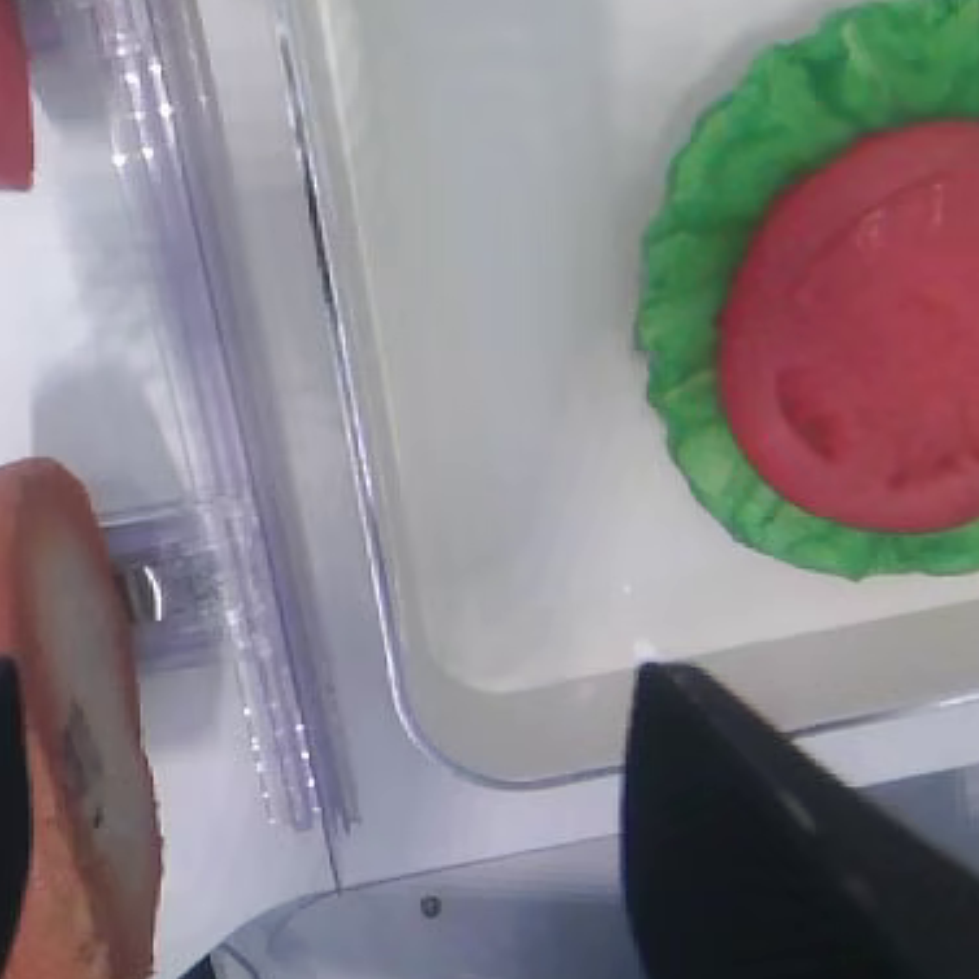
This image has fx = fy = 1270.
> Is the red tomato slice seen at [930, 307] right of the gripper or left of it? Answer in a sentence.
To center on the red tomato slice seen at [930, 307], the arm must translate right.
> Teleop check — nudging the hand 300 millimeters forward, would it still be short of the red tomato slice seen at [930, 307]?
no
